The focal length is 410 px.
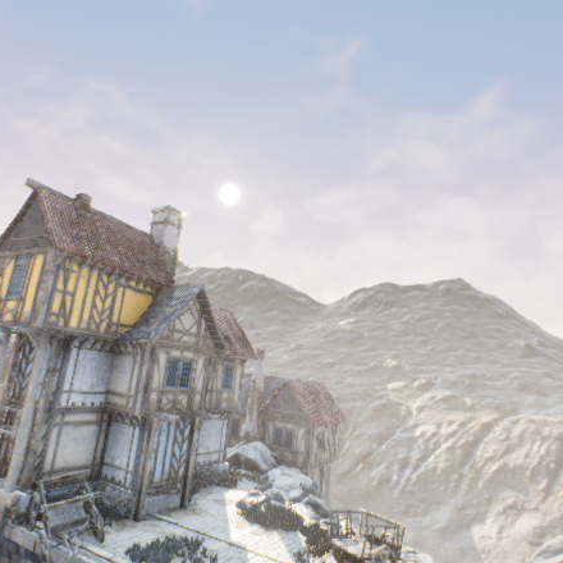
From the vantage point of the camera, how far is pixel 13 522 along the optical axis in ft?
47.2

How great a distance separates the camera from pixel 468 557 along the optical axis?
129 ft

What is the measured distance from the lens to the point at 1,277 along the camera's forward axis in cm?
1651

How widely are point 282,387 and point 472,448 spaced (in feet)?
125

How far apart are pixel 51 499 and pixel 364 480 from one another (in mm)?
44050

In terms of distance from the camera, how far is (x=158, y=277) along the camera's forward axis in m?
20.1

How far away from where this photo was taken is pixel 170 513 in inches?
694

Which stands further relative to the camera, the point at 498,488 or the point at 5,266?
the point at 498,488

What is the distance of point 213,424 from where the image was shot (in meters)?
23.3

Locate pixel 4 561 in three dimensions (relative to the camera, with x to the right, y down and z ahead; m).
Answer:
(-9.89, 9.95, 14.37)

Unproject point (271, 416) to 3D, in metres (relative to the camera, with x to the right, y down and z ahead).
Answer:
(-0.84, 10.26, 31.48)

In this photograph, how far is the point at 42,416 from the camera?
1568cm

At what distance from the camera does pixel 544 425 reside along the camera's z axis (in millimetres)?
57841

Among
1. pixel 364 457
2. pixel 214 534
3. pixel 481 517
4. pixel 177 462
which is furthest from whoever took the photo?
pixel 364 457

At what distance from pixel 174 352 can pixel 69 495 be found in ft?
21.7

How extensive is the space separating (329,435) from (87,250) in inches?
962

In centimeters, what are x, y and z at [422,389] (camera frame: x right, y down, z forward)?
(2562, 1984, 7757)

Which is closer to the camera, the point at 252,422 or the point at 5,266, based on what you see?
the point at 5,266

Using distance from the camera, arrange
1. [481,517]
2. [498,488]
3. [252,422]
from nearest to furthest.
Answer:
[252,422] → [481,517] → [498,488]

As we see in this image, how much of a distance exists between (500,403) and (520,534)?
31.8 m

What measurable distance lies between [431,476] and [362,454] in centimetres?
898

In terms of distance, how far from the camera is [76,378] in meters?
16.8
